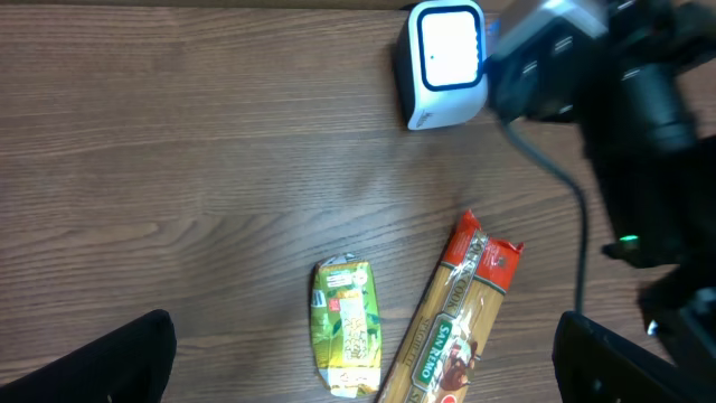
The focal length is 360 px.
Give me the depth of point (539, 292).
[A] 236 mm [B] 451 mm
B
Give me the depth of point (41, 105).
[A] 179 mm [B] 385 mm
B
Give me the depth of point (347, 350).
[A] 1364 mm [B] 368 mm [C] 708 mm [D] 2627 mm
B
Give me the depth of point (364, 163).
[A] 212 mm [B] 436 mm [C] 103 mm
B
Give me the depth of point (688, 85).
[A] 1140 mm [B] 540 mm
B
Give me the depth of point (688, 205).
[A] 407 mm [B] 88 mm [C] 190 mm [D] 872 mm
C
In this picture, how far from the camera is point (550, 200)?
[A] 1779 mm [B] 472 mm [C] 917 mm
B
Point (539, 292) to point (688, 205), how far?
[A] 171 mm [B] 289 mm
B
